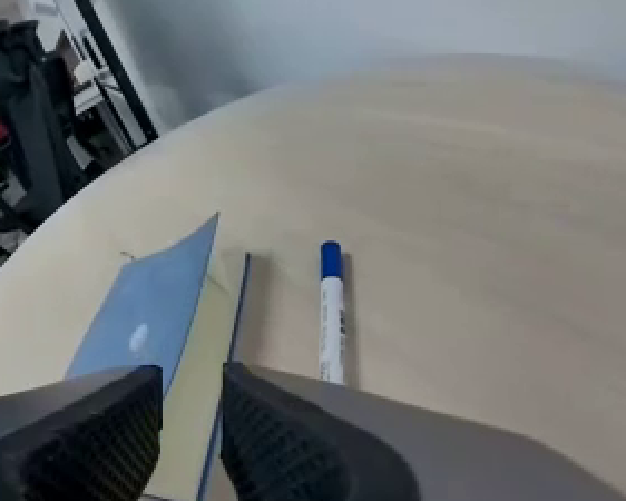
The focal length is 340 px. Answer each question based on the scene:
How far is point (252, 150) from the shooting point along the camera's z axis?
0.502 m

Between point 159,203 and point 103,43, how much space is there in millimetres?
669

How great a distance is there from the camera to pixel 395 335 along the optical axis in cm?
24.0

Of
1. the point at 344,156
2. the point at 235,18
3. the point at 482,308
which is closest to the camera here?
the point at 482,308

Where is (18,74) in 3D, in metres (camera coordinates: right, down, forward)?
(-0.626, -0.388, 0.484)

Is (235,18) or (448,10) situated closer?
(448,10)

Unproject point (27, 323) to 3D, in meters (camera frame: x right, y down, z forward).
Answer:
(-0.328, 0.104, 0.307)

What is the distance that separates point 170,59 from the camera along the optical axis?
1.452m

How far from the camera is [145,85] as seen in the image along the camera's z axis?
6.391 ft

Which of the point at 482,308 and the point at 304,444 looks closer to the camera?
the point at 304,444

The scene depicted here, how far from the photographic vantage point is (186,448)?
0.647ft

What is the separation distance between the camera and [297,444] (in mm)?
81

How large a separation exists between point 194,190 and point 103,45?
681 millimetres

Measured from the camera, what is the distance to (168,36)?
1313mm

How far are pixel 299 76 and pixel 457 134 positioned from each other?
0.735 meters

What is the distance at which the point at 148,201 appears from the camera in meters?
0.462

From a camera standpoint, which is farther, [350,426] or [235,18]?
[235,18]

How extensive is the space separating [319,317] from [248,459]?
0.547 feet

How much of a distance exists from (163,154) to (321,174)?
37.1cm

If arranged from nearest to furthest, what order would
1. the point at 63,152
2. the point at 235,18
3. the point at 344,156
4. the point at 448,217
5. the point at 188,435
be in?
the point at 188,435
the point at 448,217
the point at 344,156
the point at 63,152
the point at 235,18

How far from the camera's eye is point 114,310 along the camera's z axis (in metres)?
0.289

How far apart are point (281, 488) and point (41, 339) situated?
0.346 meters

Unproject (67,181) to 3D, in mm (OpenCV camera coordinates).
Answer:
(-538, -146, 604)
